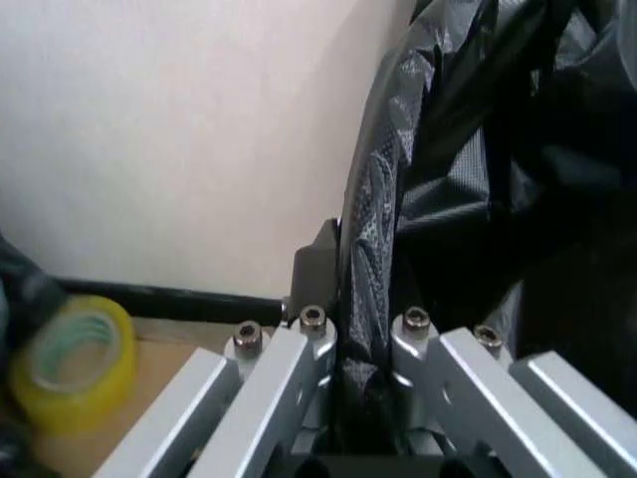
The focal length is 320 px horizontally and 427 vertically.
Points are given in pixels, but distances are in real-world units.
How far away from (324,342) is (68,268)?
54.7cm

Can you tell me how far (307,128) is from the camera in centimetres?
42.1

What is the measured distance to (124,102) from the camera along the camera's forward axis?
0.379 meters

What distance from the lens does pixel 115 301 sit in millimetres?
516

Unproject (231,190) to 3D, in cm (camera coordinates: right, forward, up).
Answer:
(-11.9, 45.3, 5.2)

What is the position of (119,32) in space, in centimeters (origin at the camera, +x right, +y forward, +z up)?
(-21.1, 34.4, 16.8)

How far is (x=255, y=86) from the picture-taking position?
1.272ft

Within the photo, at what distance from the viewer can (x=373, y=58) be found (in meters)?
0.389

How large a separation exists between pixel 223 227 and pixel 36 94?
24.2 cm

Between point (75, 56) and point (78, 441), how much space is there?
1.045 feet

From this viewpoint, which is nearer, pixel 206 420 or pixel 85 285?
pixel 206 420

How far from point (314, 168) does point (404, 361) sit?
1.237 ft

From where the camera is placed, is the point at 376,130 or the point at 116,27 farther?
the point at 116,27

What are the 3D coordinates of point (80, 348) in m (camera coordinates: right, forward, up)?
(-0.302, 0.408, -0.103)

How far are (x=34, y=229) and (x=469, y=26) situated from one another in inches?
21.99

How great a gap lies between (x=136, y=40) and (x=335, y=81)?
0.740 feet

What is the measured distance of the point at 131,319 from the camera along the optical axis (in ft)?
1.735

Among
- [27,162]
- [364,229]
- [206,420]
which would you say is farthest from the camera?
[27,162]

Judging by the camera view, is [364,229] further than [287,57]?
No

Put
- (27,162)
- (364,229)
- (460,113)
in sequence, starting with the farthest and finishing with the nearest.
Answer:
(27,162)
(460,113)
(364,229)

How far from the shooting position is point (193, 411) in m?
0.066

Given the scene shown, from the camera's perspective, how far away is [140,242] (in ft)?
1.566

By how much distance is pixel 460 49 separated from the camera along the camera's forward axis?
0.111m
